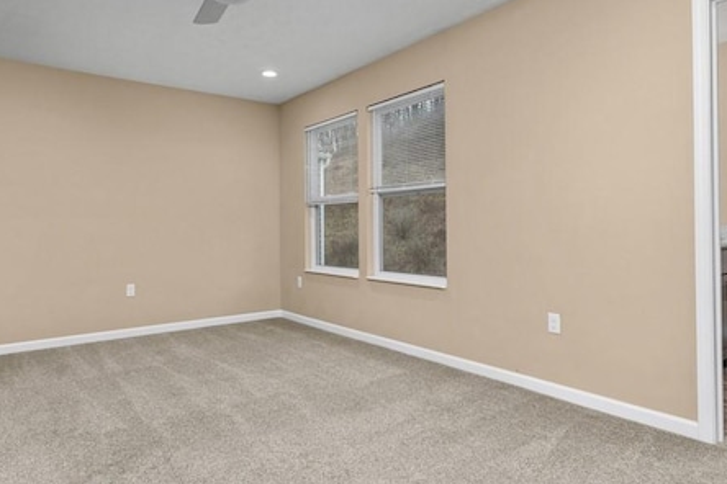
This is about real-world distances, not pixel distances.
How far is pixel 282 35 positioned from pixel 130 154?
6.71 ft

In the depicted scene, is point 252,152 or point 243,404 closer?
point 243,404

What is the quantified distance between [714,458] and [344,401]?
1764 millimetres

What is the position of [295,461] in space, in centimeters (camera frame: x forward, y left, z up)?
(217, 30, -96)

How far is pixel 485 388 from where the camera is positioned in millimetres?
3173

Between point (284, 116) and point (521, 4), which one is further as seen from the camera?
point (284, 116)

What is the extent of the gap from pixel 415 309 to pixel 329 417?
1.49 m

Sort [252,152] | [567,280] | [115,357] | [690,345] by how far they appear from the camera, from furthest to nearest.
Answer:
[252,152] → [115,357] → [567,280] → [690,345]

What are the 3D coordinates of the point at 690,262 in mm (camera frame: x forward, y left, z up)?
(2471, -1555, -95)

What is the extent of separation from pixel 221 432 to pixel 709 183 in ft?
8.61

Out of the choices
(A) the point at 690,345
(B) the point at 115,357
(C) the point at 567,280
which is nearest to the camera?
(A) the point at 690,345

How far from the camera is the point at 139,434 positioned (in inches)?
95.4

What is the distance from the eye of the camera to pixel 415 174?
163 inches

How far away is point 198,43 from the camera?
3.70 meters

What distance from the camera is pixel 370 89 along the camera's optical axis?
4359 mm

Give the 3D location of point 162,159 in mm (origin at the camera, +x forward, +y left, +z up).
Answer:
(4787, 2011, 828)

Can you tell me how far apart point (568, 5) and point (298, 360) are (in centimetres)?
298

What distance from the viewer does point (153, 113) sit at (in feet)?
15.5

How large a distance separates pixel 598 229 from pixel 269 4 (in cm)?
240

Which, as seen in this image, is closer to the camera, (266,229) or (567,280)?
(567,280)

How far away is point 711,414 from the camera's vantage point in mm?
2420

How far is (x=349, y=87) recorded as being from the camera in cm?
459

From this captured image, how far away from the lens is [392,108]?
14.2 feet
